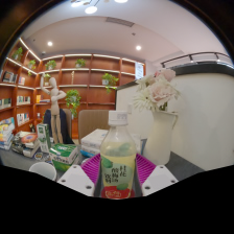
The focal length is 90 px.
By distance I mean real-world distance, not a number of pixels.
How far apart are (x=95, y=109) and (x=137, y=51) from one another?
1953 mm

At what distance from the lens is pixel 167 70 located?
0.296 meters

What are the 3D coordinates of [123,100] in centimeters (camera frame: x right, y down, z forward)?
(7.2, -18.2, 104.8)

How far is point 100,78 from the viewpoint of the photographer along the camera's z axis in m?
2.229

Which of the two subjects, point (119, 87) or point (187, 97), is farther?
point (119, 87)

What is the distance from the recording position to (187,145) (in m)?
0.308

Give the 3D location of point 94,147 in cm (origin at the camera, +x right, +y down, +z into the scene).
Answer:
(-8.8, 11.9, 32.7)

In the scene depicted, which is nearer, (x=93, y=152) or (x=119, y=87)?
(x=93, y=152)

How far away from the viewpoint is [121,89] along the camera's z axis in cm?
111.4

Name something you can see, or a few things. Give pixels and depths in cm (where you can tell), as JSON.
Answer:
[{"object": "clear plastic bottle", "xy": [117, 157]}, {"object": "wooden shelf wall", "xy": [83, 83], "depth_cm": 211.3}, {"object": "grey table", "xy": [180, 164], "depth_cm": 27.8}, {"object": "white vase", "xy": [159, 139], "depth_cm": 28.7}, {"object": "white partition", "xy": [204, 115]}]

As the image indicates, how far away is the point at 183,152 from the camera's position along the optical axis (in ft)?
1.064

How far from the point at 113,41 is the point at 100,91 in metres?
1.345

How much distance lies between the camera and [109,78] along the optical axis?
212.6 cm

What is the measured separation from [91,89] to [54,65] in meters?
1.303

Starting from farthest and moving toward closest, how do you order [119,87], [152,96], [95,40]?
[95,40] → [119,87] → [152,96]

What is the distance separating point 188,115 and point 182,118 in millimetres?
40

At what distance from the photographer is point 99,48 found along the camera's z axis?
1853 mm

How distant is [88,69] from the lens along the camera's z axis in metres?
1.976
